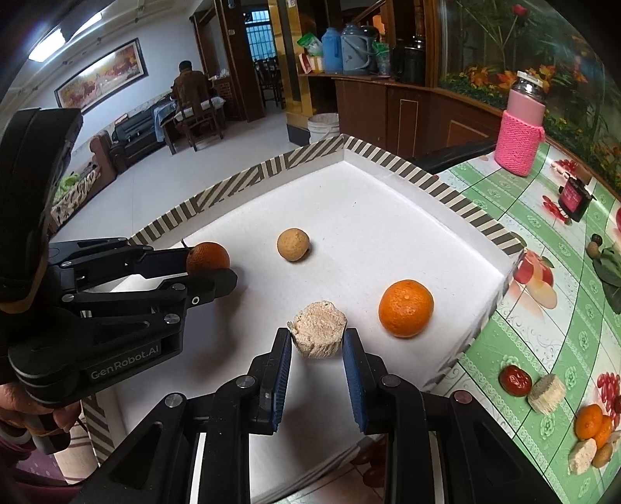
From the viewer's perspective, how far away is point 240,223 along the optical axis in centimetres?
21.3

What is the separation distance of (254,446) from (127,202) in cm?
292.3

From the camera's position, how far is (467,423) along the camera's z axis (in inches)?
1.99

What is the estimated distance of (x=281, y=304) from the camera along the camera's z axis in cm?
16.3

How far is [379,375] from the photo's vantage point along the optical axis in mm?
83

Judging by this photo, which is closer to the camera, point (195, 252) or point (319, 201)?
point (195, 252)

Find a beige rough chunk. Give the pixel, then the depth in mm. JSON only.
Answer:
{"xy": [318, 334], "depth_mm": 115}

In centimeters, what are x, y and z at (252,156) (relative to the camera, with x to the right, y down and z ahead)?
(-57.0, -114.5, 204.2)

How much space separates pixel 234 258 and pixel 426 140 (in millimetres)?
1428

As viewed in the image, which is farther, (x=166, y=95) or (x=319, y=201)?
(x=166, y=95)

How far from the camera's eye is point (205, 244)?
0.149m

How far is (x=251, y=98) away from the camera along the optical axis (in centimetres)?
268.6

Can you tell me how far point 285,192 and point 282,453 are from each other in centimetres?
22.5

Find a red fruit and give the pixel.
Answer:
(515, 379)

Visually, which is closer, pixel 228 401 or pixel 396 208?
pixel 228 401

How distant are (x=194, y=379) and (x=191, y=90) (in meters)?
3.081

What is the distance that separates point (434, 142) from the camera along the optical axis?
1.090 meters

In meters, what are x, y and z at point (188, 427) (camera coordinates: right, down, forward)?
(-0.041, 0.051, 0.061)

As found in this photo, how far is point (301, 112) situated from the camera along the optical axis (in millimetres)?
1729
